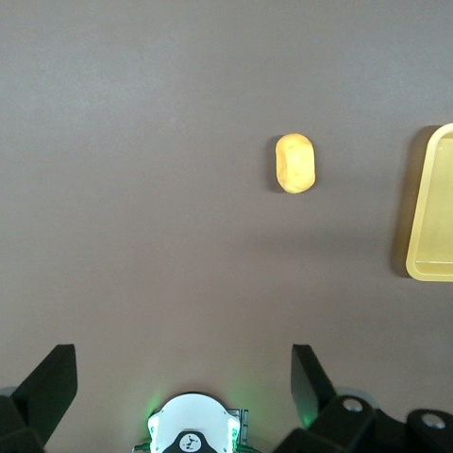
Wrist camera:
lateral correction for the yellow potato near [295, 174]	14.1 cm to the right
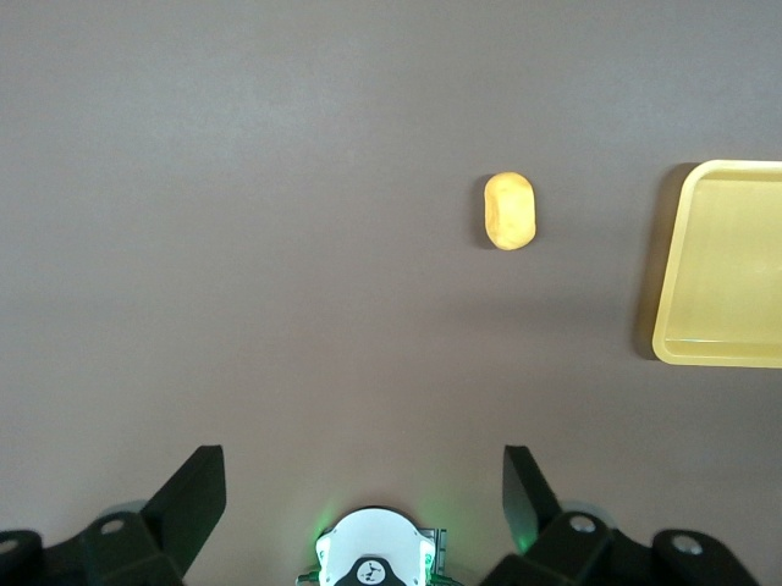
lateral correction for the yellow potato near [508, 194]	13.9 cm to the right
